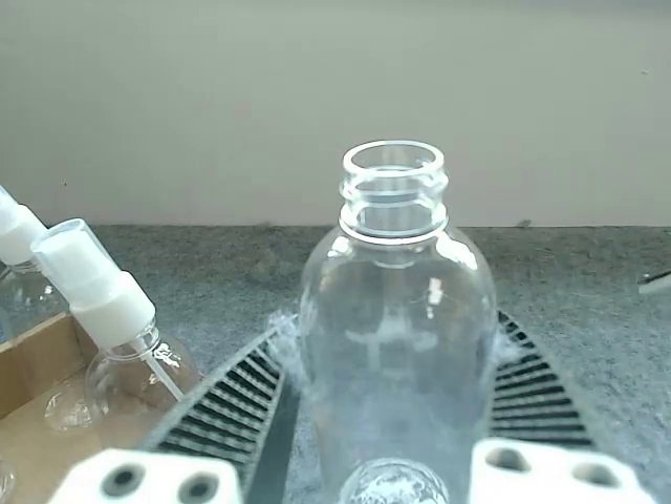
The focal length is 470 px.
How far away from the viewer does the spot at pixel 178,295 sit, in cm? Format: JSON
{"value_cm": 36.9}
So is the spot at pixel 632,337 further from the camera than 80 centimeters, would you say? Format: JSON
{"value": false}
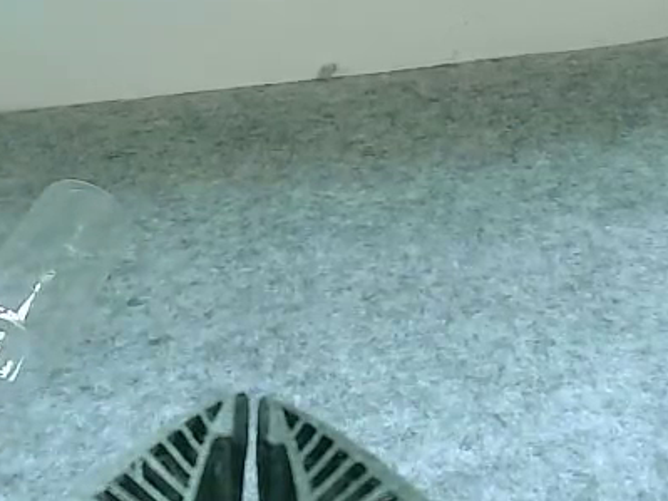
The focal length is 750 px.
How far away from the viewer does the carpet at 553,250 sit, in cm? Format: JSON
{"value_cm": 31.1}
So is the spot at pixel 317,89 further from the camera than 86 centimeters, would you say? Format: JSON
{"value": false}
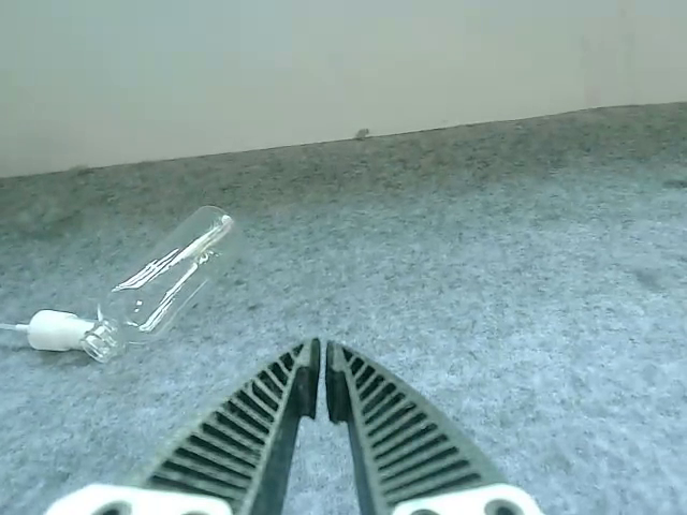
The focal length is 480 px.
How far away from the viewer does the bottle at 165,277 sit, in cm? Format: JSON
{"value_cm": 32.1}
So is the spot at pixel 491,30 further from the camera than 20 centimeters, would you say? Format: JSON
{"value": true}
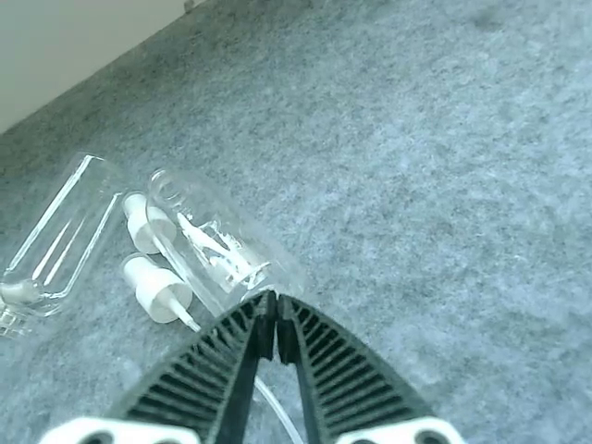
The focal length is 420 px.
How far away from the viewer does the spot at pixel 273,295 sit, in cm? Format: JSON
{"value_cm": 12.9}
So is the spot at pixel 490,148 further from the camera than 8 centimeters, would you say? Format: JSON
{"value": true}
